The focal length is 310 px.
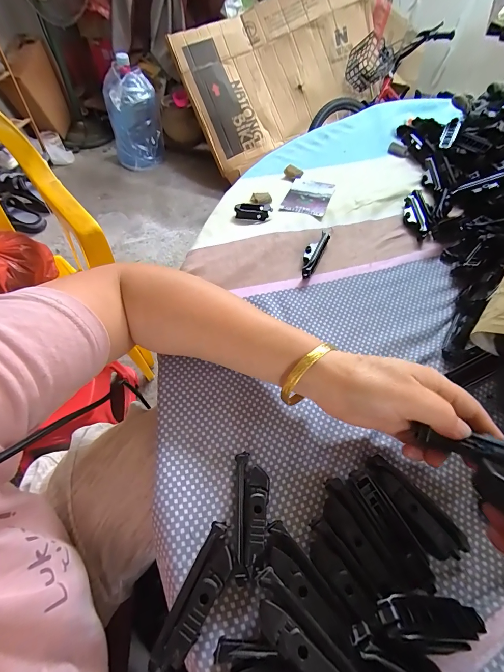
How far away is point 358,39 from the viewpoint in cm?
185.0

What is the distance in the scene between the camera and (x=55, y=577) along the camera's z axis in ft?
0.73

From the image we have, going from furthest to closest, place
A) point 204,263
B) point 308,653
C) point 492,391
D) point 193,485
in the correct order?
1. point 204,263
2. point 492,391
3. point 193,485
4. point 308,653

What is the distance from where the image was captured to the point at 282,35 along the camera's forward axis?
176.0 cm

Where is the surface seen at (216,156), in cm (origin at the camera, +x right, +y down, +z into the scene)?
(-22.8, -114.5, 199.5)

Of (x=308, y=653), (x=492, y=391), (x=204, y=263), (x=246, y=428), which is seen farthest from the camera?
(x=204, y=263)

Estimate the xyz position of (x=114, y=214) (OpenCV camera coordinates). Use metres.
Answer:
(-0.777, -0.685, 1.769)

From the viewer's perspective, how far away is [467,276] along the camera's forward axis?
0.36m

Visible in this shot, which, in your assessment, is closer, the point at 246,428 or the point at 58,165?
the point at 246,428

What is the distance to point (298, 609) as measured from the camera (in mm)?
179

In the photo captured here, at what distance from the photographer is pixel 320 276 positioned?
0.37 m

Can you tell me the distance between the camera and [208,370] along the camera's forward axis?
0.974 ft

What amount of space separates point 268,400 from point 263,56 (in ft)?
7.28

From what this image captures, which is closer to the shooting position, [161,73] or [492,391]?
[492,391]

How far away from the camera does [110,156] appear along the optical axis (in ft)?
7.31

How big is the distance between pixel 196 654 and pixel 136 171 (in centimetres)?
227.7

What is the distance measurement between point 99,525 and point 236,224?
0.37 metres

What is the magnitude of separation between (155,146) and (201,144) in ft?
1.09

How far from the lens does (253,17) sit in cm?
176.7

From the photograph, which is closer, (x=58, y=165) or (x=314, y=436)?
(x=314, y=436)

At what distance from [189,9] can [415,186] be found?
2.30 meters

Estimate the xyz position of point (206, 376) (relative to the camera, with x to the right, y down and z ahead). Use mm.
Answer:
(-43, 38, 293)

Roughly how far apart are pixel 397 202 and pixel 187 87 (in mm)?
1972
